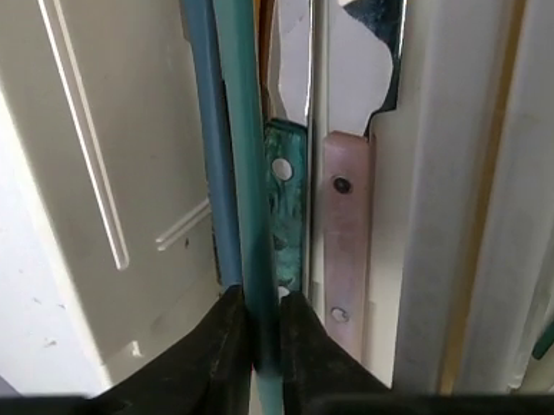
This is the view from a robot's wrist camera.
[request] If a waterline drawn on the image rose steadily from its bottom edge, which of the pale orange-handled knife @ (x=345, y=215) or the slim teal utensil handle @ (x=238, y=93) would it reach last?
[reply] the slim teal utensil handle
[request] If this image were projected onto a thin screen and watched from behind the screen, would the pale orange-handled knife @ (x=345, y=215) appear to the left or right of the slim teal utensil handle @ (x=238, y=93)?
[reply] left
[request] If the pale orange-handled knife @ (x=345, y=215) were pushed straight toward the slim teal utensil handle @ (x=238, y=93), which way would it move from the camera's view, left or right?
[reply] left
